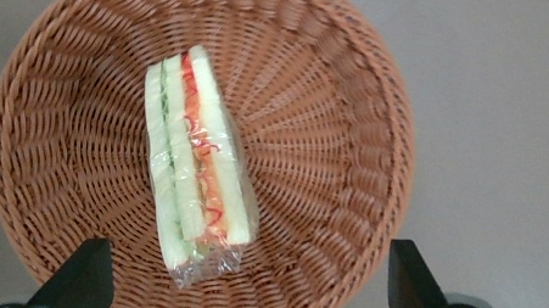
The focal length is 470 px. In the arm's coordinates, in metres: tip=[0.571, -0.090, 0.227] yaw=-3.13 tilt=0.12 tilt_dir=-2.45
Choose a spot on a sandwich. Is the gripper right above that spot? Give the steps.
Sandwich: pixel (199, 158)
Spot straight below the gripper: (248, 139)
Error right in the picture ~ -0.030 m
Error up in the picture ~ 0.003 m
Picture right, in the arm's axes = (cos(yaw), sin(yaw)) = (cos(-3.13), sin(-3.13)) = (-1.000, -0.012)
Picture up, in the arm's axes = (-sin(yaw), cos(yaw)) = (0.012, -1.000)
Move = error right * picture right + error up * picture up = -0.030 * (-1.000, -0.012) + 0.003 * (0.012, -1.000) = (0.030, -0.003) m
New position = tip + move = (0.571, -0.090) + (0.030, -0.003) = (0.601, -0.093) m
Distance to move = sqrt(0.030**2 + (-0.003)**2) = 0.030 m
Lined up (within 0.02 m)? 0.030 >= 0.02, so no
